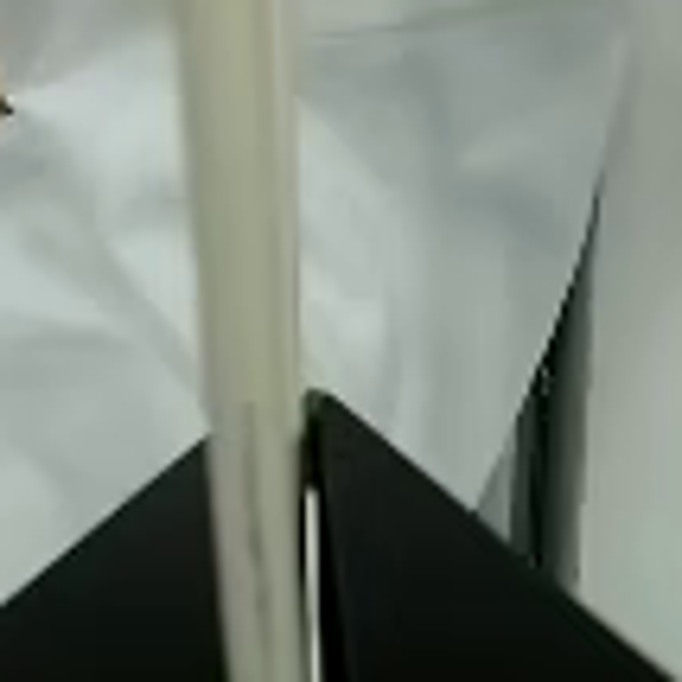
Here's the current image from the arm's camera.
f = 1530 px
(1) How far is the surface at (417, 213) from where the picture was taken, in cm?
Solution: 30.4 cm
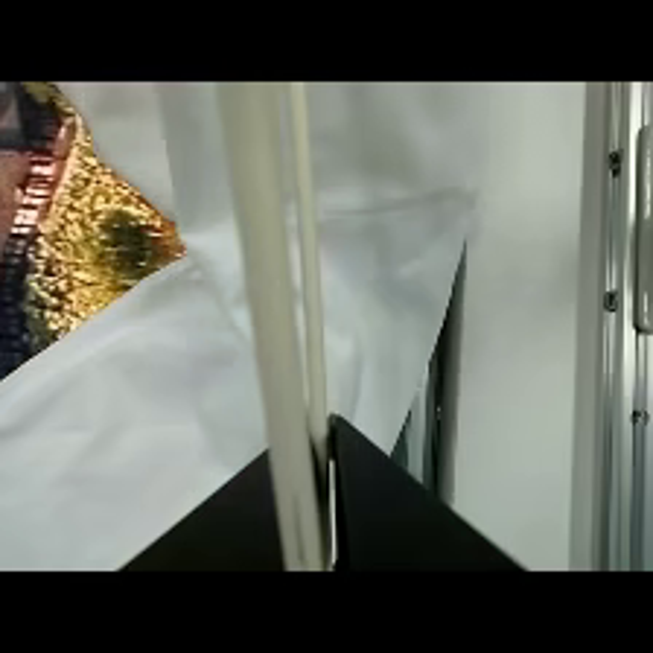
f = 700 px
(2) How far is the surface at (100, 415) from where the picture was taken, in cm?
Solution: 27.4 cm
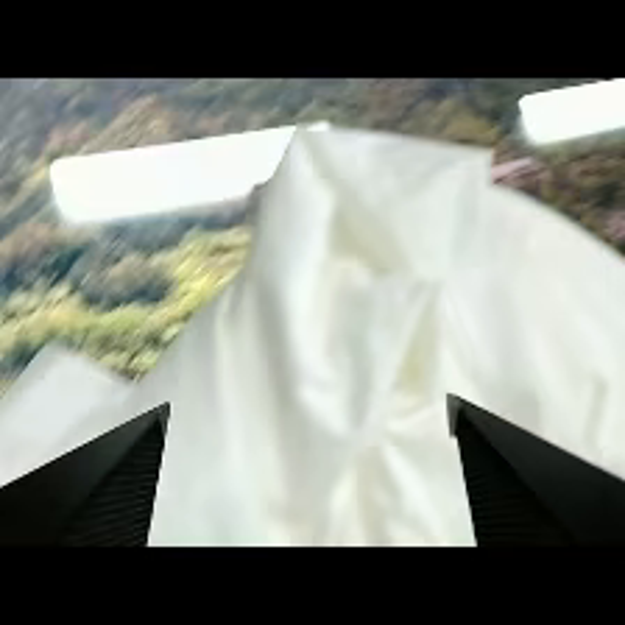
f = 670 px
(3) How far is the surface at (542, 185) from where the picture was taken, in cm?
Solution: 52.6 cm
